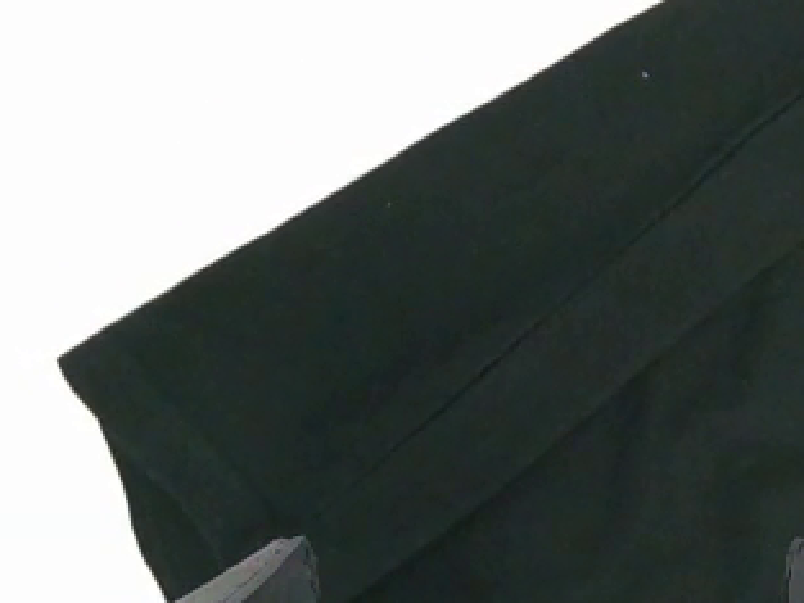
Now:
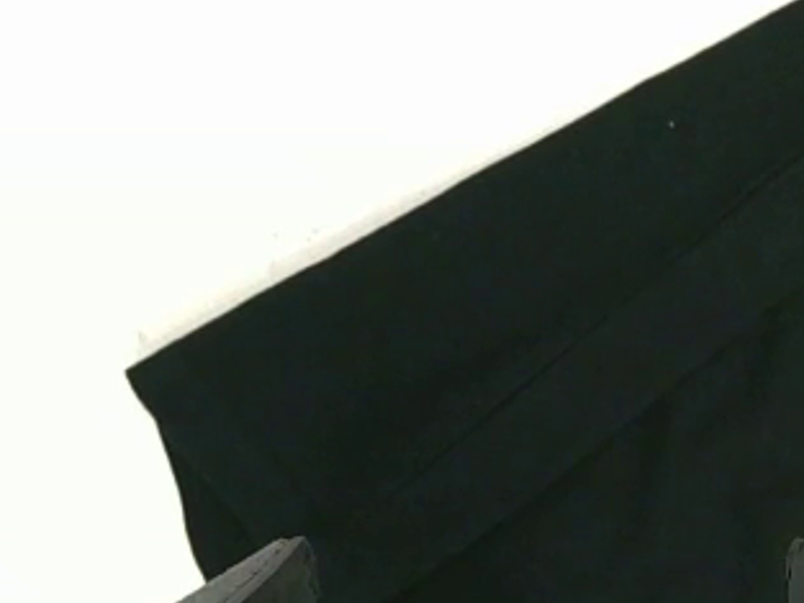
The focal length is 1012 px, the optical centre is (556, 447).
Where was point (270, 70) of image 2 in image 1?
[202, 22]
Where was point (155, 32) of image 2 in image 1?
out of view
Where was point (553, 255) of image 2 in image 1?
[519, 222]
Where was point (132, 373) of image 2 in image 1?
[64, 362]
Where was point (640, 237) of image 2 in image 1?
[614, 201]
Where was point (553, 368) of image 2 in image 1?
[523, 346]
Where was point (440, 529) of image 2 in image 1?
[406, 523]
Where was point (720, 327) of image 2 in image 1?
[703, 297]
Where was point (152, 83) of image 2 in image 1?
[72, 39]
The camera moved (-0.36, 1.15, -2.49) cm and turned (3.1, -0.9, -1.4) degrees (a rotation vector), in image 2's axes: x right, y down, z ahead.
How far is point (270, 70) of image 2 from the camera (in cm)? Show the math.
In image 1: (202, 22)
Lens distortion: small
Corrected for the turn = (202, 22) rotated by (-3.1, 0.9, 1.4) degrees = (236, 79)
Parallax in x = 236 - 270 = -34 px
Pixels from centre = 236 - 556 = -320 px
Depth = (focal length × move right - pixels from centre × move ahead) / parallax = (1012 × (-0.36) - (-320) × (-2.49)) / (-34) = (-364.32 - 796.8) / (-34) = -1161.12 / (-34) = 34.2 cm
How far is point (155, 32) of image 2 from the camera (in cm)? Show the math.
In image 1: out of view, so can't triangulate
Depth ≈ 34.2 cm
